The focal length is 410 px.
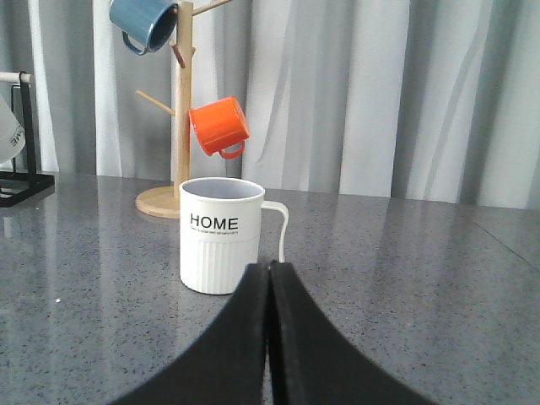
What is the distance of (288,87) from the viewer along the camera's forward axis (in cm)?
71.2

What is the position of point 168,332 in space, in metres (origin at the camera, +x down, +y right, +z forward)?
(0.114, -0.080, 0.340)

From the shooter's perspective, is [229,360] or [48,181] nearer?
[229,360]

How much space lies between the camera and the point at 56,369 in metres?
0.292

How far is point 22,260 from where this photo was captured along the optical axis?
17.23 inches

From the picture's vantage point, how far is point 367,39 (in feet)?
2.262

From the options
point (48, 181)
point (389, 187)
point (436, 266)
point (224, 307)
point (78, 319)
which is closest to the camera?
point (224, 307)

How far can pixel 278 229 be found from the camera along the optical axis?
0.578m

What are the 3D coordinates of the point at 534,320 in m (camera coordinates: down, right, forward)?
(0.121, 0.254, 0.397)

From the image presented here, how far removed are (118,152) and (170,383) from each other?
760mm

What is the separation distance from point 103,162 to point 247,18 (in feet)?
1.209

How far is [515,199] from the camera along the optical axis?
2.525 ft

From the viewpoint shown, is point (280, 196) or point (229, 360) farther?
point (280, 196)

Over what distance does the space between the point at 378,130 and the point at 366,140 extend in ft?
0.087

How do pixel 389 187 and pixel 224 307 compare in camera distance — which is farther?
pixel 389 187

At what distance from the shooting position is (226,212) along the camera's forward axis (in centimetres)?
37.1

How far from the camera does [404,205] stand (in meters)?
0.732

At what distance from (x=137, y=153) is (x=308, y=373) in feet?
2.538

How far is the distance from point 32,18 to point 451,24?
0.697 m

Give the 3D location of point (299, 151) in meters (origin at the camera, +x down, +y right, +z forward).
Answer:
(-0.075, 0.060, 0.757)

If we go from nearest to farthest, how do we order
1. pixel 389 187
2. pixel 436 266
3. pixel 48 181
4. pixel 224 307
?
1. pixel 224 307
2. pixel 436 266
3. pixel 48 181
4. pixel 389 187

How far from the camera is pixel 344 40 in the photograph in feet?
2.344

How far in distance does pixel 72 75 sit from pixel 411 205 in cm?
65.2
